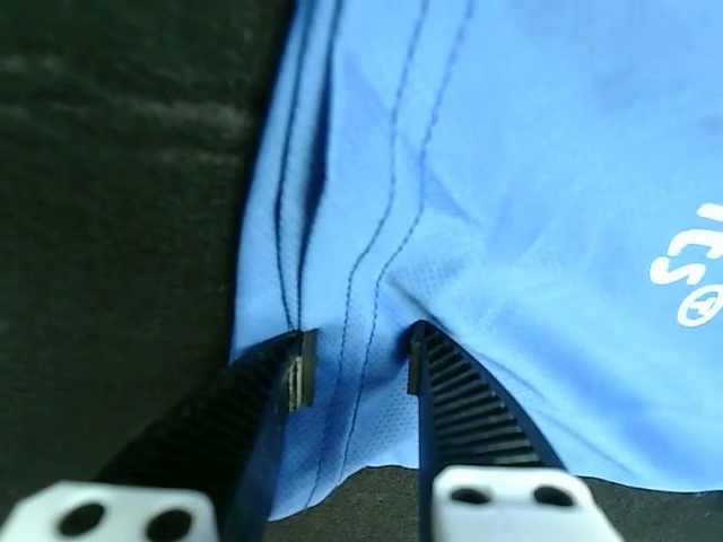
From the viewpoint of this photo, the blue shirt @ column 508, row 169 is twelve centimetres away.
distance from the surface at column 590, row 519 to the blue shirt @ column 508, row 169 is roughly eight centimetres
The depth at the surface at column 581, row 331 is fifteen centimetres.
